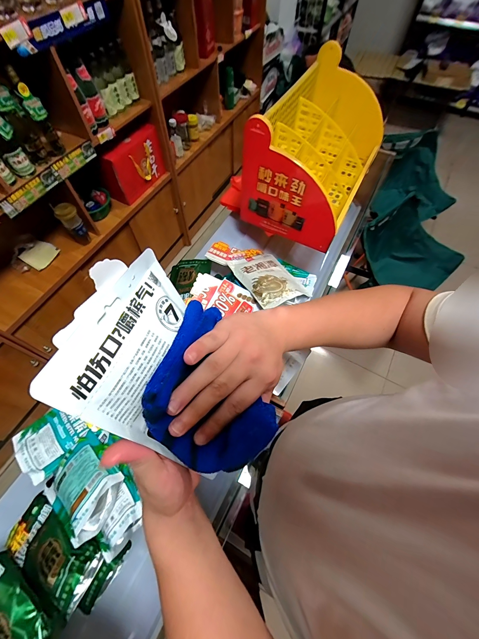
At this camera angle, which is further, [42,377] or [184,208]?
[184,208]

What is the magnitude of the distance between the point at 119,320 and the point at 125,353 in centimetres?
2.8

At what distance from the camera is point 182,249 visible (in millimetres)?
2034

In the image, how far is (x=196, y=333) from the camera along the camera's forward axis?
0.813ft

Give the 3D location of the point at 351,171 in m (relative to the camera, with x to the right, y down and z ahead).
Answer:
(0.446, -0.591, 1.050)

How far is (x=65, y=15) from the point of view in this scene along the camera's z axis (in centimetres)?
81.1

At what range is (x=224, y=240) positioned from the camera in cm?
108.0

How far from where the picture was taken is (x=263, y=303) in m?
0.649

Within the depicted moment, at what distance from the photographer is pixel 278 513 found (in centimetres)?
33.8

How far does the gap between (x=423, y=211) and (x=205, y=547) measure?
246.5 cm

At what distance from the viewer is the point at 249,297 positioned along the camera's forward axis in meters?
0.679

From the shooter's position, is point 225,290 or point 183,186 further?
point 183,186

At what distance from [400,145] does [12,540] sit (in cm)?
272.5

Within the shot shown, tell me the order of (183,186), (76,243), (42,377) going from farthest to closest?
(183,186), (76,243), (42,377)

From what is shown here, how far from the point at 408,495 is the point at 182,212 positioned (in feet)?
6.291

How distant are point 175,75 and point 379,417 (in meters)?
1.789

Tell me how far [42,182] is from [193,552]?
1.214 meters

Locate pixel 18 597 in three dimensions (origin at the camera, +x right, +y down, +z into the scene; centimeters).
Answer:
(-36.8, 46.3, 43.8)

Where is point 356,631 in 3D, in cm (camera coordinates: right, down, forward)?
(8.9, 23.7, 19.9)

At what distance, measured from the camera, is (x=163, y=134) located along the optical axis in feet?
4.537

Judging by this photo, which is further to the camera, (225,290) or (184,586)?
(225,290)

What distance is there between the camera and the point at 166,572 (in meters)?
0.249

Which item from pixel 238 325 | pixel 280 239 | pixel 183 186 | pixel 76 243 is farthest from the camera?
pixel 183 186
